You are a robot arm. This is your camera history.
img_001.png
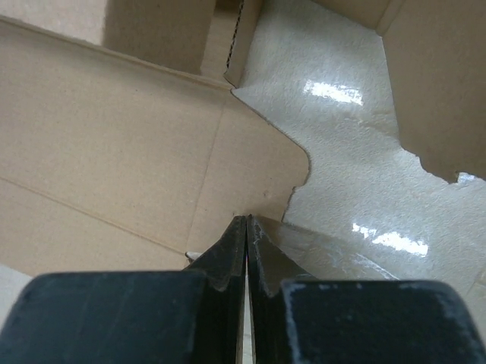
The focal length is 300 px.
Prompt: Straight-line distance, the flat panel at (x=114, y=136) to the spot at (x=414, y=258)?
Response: about 165mm

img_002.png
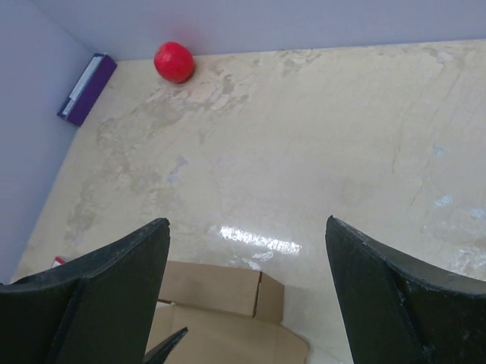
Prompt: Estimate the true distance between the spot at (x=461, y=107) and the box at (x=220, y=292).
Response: about 400mm

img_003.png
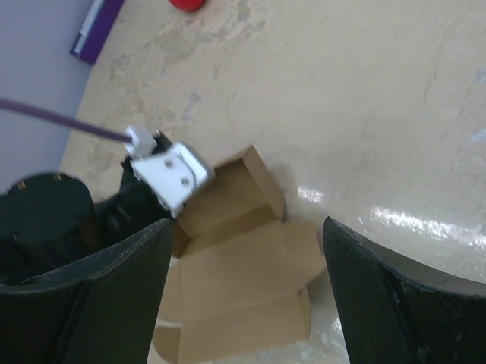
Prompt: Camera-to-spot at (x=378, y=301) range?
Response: about 83mm

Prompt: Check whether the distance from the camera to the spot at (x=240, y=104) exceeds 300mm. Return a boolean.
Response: true

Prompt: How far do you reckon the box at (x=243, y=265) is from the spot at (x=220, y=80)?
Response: about 318mm

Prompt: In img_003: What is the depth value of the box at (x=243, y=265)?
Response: about 388mm

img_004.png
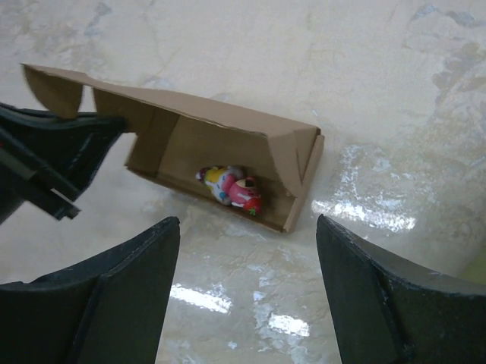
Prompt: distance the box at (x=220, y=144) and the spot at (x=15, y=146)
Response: about 194mm

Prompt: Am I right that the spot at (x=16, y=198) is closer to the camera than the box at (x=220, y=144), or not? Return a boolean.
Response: true

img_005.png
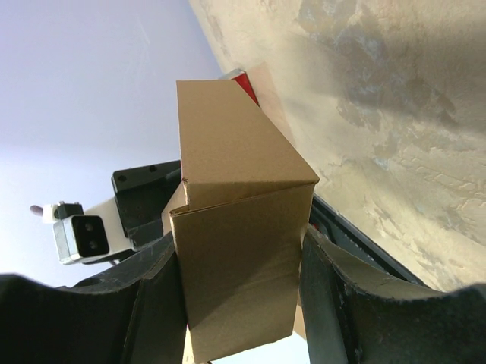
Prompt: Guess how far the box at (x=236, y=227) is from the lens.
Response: about 106mm

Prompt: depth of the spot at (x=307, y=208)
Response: about 111mm

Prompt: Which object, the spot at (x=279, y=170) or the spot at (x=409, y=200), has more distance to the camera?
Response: the spot at (x=409, y=200)

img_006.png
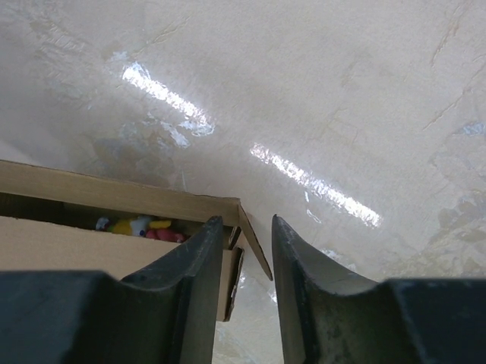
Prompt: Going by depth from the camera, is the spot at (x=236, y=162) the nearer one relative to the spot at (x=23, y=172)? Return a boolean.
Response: false

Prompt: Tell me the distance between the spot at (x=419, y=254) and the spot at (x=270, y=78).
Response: about 211mm

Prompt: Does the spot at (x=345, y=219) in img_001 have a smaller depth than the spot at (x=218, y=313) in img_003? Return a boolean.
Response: true

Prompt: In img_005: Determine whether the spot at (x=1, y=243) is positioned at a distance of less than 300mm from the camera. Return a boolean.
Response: false

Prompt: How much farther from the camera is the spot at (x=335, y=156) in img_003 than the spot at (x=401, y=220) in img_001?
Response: 266mm

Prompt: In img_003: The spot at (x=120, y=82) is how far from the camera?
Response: about 650mm

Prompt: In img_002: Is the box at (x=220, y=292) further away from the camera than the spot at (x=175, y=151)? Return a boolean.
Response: false

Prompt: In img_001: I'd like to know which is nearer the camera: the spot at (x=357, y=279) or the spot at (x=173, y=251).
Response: the spot at (x=357, y=279)

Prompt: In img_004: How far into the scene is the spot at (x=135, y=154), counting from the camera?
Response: about 315mm

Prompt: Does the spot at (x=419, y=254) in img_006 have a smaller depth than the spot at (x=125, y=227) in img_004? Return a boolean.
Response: true

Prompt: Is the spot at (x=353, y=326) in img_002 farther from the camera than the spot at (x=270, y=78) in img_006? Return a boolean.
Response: false

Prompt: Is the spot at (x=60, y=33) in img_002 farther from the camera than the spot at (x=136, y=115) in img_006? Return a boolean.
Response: true

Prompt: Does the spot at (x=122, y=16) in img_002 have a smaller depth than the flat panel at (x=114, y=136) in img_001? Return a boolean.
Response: false

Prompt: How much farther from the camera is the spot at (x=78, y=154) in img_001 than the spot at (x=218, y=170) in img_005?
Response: 66mm

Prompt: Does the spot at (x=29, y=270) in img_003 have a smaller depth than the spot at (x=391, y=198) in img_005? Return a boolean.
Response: true

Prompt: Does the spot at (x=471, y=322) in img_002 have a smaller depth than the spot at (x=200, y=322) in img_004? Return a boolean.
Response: true

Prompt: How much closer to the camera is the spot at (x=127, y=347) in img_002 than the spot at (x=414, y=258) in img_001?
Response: 40mm

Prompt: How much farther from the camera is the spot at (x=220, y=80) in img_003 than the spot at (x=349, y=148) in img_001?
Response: 381mm

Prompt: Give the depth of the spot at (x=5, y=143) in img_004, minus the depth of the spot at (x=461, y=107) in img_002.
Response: -220mm

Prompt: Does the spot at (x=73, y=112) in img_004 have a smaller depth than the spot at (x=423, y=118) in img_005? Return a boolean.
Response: false

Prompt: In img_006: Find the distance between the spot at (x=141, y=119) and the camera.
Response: about 278mm

